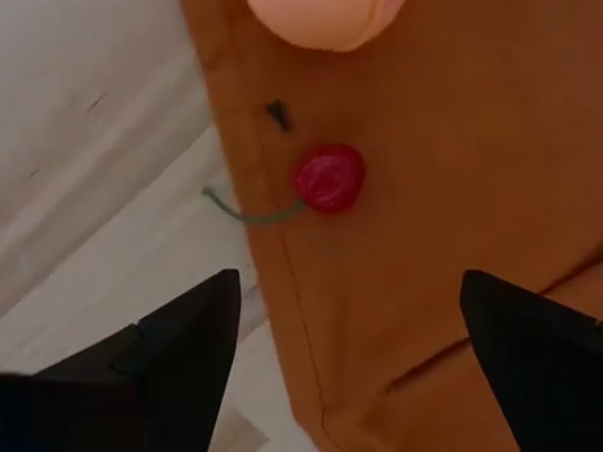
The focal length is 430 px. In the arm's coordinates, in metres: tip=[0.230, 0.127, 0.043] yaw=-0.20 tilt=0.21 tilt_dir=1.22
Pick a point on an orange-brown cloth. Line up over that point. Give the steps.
Orange-brown cloth: pixel (530, 106)
Going straight down, the gripper lands at: (336, 251)
Offset right in the image ≈ 0.071 m
Offset up in the image ≈ 0.054 m
Image right, in the arm's axes = (cos(yaw), sin(yaw)) = (cos(-0.20), sin(-0.20)) = (0.980, -0.199)
Image up, in the arm's axes = (-sin(yaw), cos(yaw)) = (0.199, 0.980)
Move = offset right × image right + offset up × image up = 0.071 × (0.980, -0.199) + 0.054 × (0.199, 0.980) = (0.080, 0.039) m
Target = tip + move = (0.230, 0.127) + (0.080, 0.039) = (0.310, 0.166) m
Distance to move = √(0.080² + 0.039²) = 0.089 m
Lined up to begin with (within 0.02 m)? 0.089 ≥ 0.02, so no
